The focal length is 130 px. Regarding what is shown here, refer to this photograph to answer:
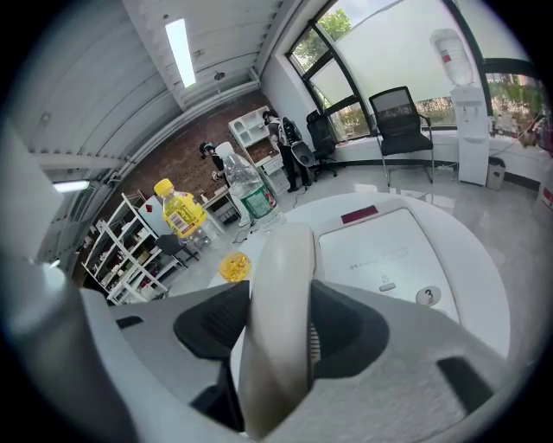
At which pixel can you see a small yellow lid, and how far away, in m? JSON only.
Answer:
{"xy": [234, 267], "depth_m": 0.234}

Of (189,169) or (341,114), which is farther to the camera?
(189,169)

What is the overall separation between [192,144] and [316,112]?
278.4 cm

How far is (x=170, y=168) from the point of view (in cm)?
244.2

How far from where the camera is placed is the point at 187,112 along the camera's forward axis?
1.916 meters

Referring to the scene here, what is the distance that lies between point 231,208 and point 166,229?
1562 millimetres

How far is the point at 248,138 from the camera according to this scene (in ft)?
8.750

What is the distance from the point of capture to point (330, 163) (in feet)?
8.397

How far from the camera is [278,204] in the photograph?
8.003 feet

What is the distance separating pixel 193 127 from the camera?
93.43 inches

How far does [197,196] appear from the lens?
112.69 inches

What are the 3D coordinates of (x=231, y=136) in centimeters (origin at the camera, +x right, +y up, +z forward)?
(-112.3, 197.6, 274.6)

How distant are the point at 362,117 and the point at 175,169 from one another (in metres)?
3.956

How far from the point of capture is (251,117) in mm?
2546

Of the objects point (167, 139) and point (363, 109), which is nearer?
point (363, 109)

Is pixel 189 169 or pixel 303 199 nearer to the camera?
pixel 303 199

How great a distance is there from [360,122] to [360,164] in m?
0.756

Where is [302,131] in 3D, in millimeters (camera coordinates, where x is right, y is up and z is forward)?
(595, 2016, 2695)

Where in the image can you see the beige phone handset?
(278, 304)
